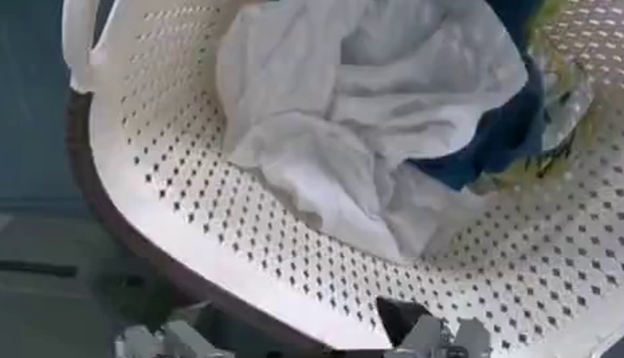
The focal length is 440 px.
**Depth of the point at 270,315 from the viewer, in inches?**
9.8

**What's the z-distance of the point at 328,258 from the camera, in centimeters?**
32.1

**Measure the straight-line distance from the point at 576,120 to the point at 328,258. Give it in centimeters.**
20.6

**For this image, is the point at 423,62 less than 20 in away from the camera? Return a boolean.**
true

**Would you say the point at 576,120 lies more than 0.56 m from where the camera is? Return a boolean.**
false

